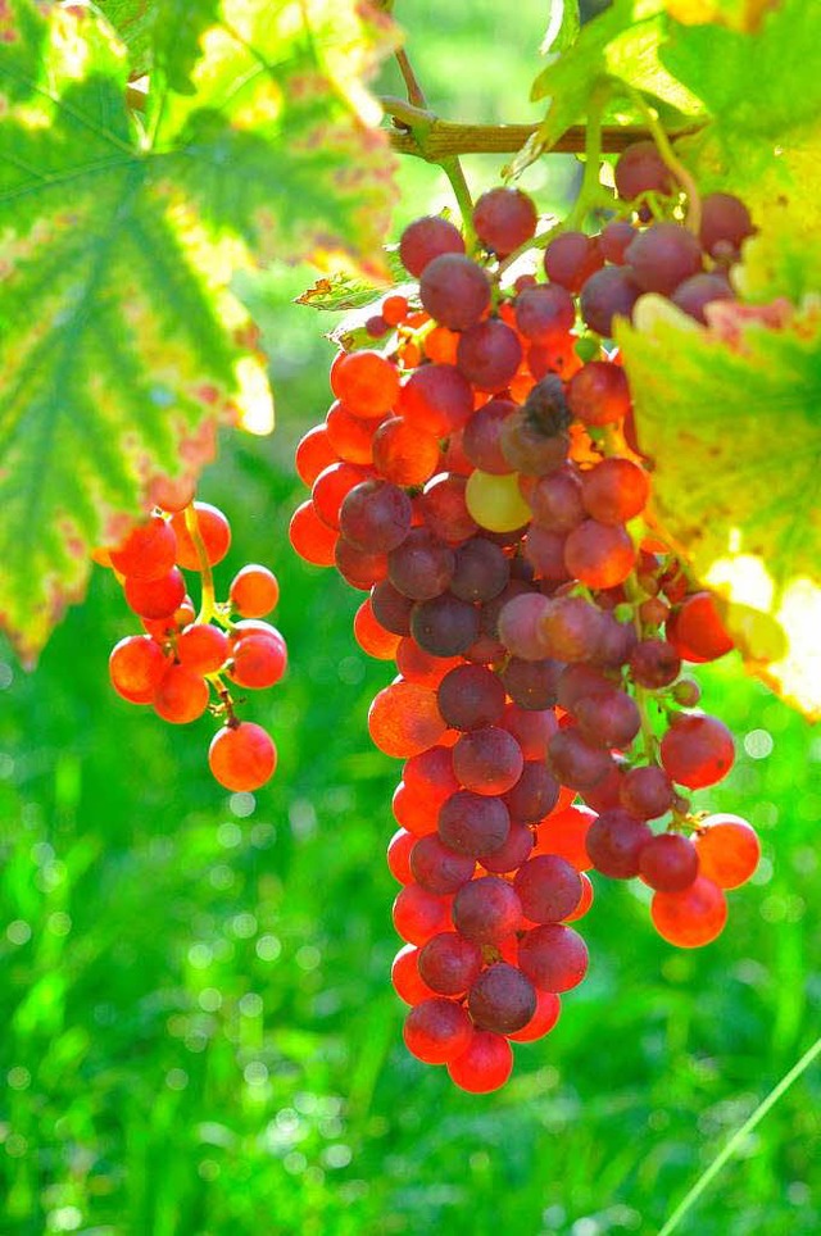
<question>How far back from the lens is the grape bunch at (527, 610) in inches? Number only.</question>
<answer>19.2</answer>
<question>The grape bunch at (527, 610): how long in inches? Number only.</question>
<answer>7.3</answer>
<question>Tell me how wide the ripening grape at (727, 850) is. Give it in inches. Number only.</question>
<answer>0.6</answer>
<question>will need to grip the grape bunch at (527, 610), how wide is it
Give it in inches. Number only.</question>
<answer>3.4</answer>
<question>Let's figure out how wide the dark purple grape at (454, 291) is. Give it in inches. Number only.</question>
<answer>0.6</answer>
